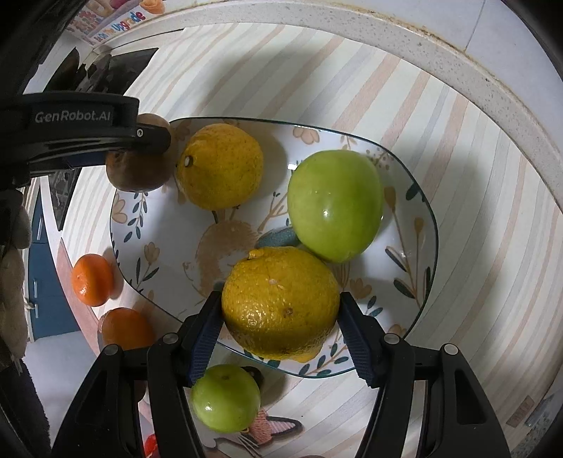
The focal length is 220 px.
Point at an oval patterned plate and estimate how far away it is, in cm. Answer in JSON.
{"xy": [175, 248], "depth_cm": 17.4}
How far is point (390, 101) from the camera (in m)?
0.143
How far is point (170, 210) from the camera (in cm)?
17.8
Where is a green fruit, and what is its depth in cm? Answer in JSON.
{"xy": [335, 191], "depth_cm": 9.6}
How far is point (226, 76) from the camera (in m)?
0.185
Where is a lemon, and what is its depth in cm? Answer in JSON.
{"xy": [280, 295], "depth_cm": 8.7}
